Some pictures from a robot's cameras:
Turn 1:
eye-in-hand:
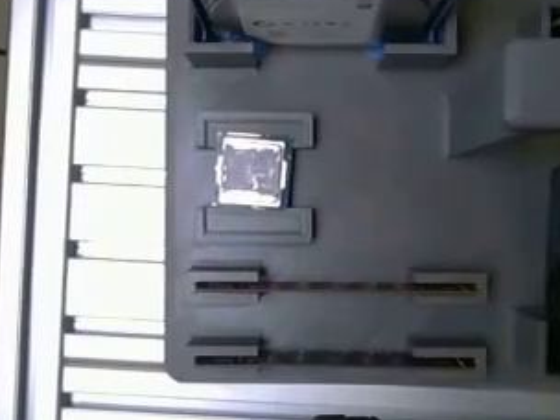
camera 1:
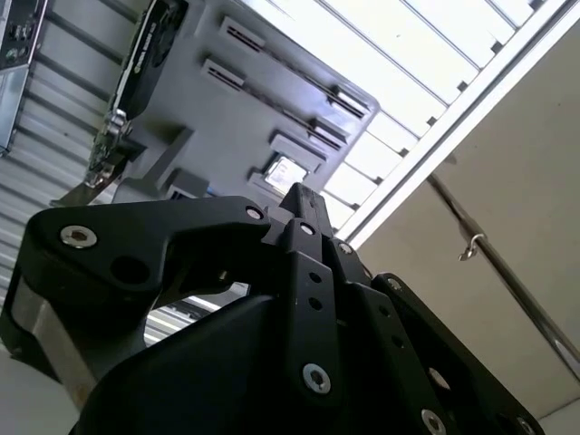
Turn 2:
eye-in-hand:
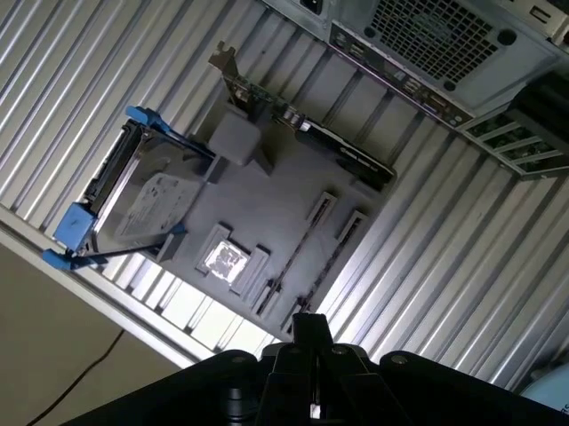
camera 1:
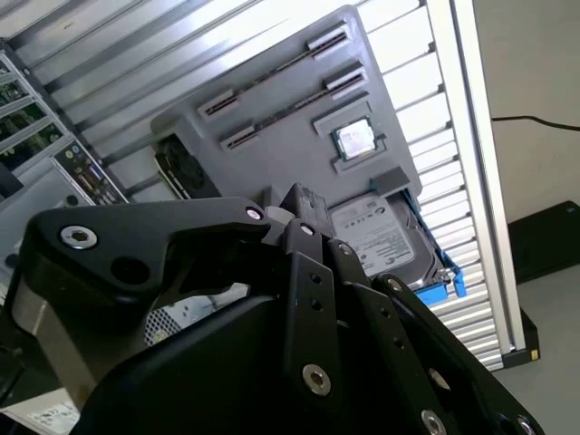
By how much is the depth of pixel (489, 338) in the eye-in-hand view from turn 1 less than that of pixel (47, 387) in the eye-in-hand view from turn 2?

31.1 inches.

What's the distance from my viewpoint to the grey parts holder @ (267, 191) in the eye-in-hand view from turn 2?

14.4 inches.

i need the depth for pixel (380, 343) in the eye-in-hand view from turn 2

14.8 inches.

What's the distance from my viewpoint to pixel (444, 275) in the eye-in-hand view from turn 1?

13.8 inches.

